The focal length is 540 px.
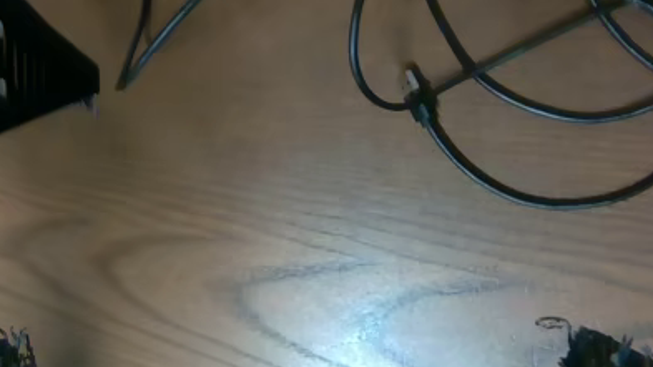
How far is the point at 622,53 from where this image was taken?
302 mm

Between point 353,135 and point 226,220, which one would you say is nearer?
point 353,135

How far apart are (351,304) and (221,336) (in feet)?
0.325

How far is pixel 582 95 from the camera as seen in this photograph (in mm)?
308

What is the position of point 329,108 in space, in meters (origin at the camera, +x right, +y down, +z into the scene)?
(0.002, -0.048, 0.347)

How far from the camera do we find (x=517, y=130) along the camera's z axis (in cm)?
31.8

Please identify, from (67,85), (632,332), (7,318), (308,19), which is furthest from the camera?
(7,318)

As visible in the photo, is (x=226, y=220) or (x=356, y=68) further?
(x=226, y=220)

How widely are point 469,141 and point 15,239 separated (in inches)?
14.28

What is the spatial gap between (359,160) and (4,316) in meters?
0.334

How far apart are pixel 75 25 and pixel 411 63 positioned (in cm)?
25.5

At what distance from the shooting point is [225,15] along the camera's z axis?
0.363 meters

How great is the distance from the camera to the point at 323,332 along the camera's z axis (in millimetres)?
357

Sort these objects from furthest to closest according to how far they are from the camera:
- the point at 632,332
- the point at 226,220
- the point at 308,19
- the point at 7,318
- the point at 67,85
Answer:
the point at 7,318 → the point at 226,220 → the point at 308,19 → the point at 632,332 → the point at 67,85

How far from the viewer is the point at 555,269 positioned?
0.317 meters

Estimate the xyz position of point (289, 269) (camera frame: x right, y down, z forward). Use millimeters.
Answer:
(-25, 58, 361)

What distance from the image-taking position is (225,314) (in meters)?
0.376

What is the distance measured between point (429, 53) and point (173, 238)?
8.48 inches

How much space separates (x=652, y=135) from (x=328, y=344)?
0.734ft

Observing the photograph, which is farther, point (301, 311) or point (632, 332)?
point (301, 311)

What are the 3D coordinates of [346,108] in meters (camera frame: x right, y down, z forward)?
(0.012, -0.047, 0.344)

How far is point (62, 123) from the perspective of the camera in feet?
1.331

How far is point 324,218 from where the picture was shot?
13.88 inches
